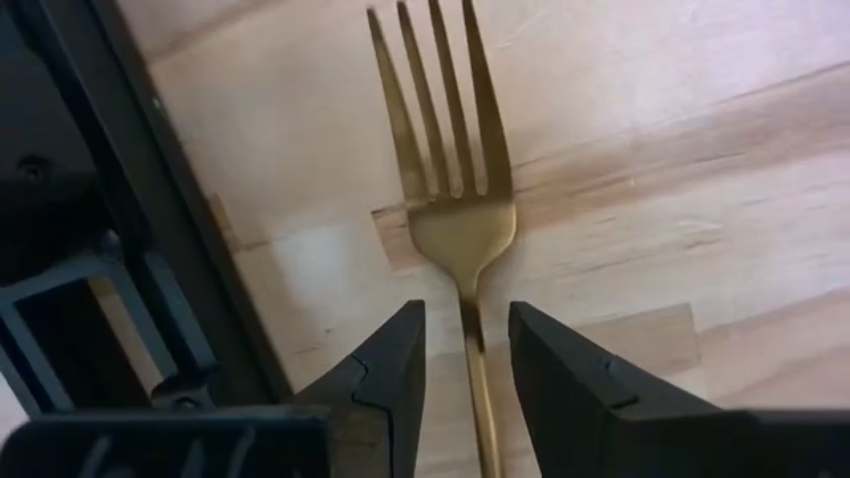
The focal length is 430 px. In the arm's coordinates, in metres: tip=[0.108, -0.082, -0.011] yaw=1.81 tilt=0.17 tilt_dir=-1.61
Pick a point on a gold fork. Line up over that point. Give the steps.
Gold fork: at (444, 173)
Spot straight below the gripper: (469, 312)
Gap right in the image ≈ -0.007 m
Gap up in the image ≈ 0.037 m
Image right, in the arm's axes = (cos(yaw), sin(yaw)) = (cos(1.81), sin(1.81)) = (-0.237, 0.972)
Image up, in the arm's axes = (-sin(yaw), cos(yaw)) = (-0.972, -0.237)
Move = gap right × image right + gap up × image up = -0.007 × (-0.237, 0.972) + 0.037 × (-0.972, -0.237) = (-0.034, -0.016) m
New position = tip + move = (0.108, -0.082) + (-0.034, -0.016) = (0.074, -0.098) m
Distance to move = √((-0.034)² + (-0.016)²) = 0.038 m
Lined up before the move (within 0.02 m)? 0.038 ≥ 0.02, so no
